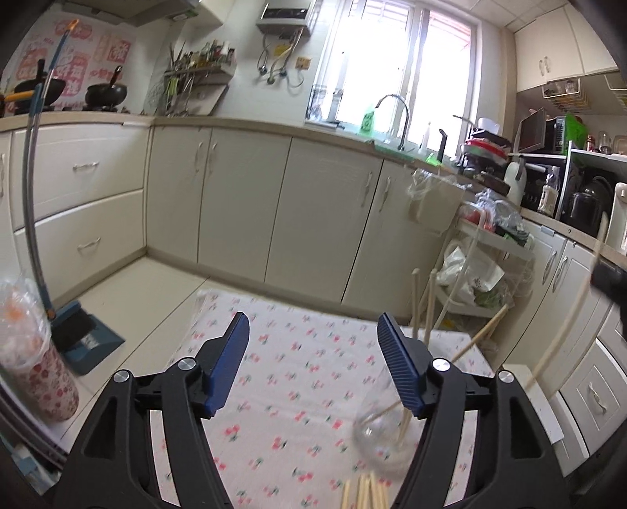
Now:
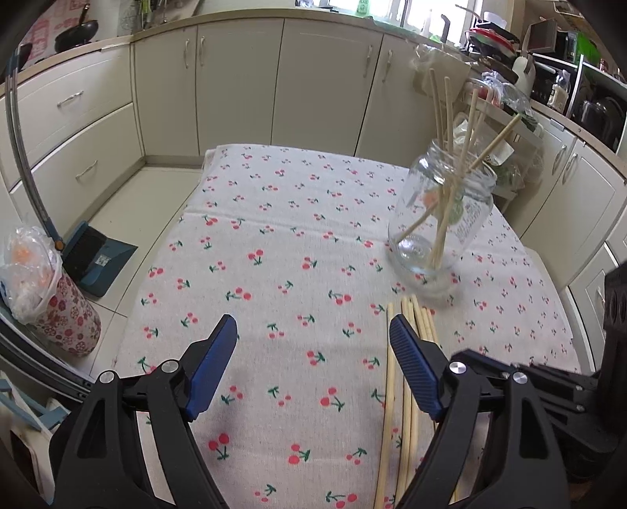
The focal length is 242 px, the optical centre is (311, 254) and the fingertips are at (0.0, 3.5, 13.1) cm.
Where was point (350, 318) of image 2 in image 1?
[309, 492]
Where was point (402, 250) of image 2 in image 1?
[370, 428]
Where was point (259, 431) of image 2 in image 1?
out of view
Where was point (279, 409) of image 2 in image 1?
out of view
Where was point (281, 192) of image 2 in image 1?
[261, 363]
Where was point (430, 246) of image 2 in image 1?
[398, 424]
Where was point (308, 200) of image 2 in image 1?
[286, 376]
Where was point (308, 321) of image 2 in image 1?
[273, 493]
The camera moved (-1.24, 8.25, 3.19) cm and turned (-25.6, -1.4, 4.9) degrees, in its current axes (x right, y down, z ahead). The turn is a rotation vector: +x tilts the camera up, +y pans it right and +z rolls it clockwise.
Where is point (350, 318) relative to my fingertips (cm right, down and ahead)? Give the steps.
Match in image 1: (309, 492)
Lens distortion: too large to triangulate
Depth ≈ 18.0 cm
Right of the camera = (x − centre x) × depth / focal length = (350 − 311) × 18.0 / 242 = 2.9 cm
Down from the camera = (y − centre y) × depth / focal length = (318 − 254) × 18.0 / 242 = 4.8 cm
From the fingertips = (right, down, depth) − fingertips = (2.9, 4.8, 18.0) − (0.0, 3.5, 13.1) = (2.9, 1.3, 4.9) cm
Would the fingertips close on that exact spot? no
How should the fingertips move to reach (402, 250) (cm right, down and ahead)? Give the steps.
Match in image 1: (370, 428)
Lens distortion: too large to triangulate
Depth ≈ 22.7 cm
Right of the camera ≈ 8.9 cm
Down from the camera ≈ -0.4 cm
From the fingertips = (right, down, depth) − fingertips = (8.9, -0.4, 22.7) − (0.0, 3.5, 13.1) = (8.9, -3.9, 9.6) cm
Would the fingertips close on that exact spot? no
